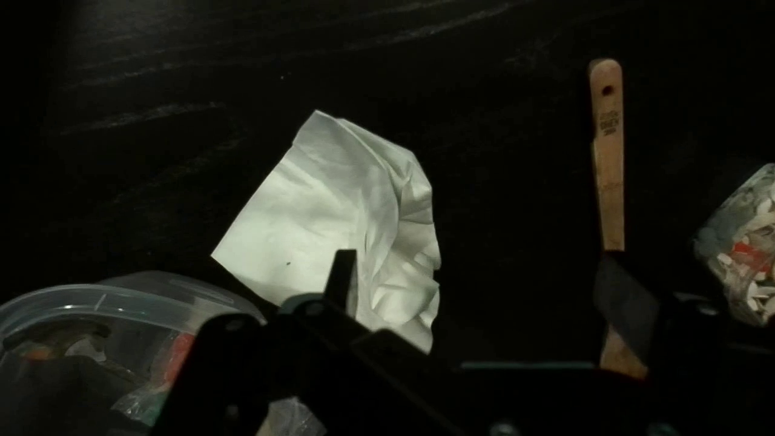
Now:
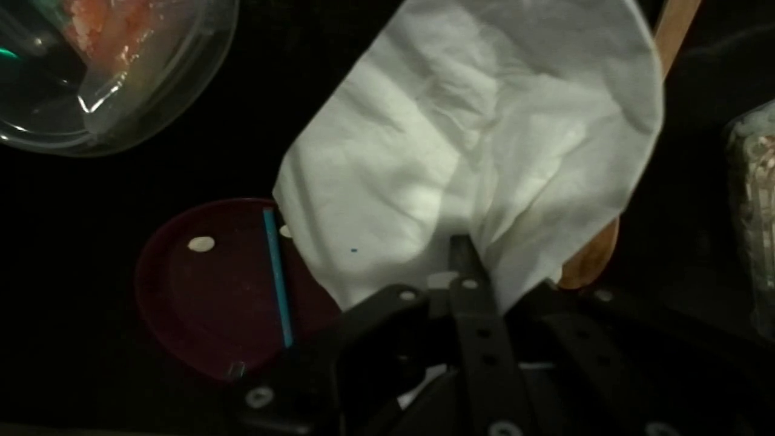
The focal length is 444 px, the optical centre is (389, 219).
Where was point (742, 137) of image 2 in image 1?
[702, 256]
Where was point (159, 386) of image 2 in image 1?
out of view
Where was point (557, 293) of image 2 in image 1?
on the gripper
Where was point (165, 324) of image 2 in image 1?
out of view
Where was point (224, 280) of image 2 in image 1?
out of view
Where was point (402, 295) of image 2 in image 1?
on the gripper
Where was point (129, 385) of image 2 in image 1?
out of view
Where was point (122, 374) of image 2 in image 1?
out of view
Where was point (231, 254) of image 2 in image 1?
out of view
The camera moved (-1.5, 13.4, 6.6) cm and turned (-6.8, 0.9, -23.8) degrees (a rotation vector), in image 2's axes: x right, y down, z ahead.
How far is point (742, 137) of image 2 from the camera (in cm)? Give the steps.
In image 1: (702, 256)
Lens distortion: small
Without the rotation = (702, 256) rotated by (6.8, -0.9, 23.8) degrees = (656, 323)
Disparity in y = 323 - 137 = 186 px
Pixels from centre = 323 - 219 = 104 px
Depth = (focal length * move down - pixels from centre * move ahead) / disparity = (444 * 13.4 - 104 * 6.6) / 186 = (5949.6 - 686.4) / 186 = 5263.2 / 186 = 28.3 cm
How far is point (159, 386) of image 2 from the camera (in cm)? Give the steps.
In image 1: out of view, so can't triangulate
Estimated depth ~ 41.6 cm
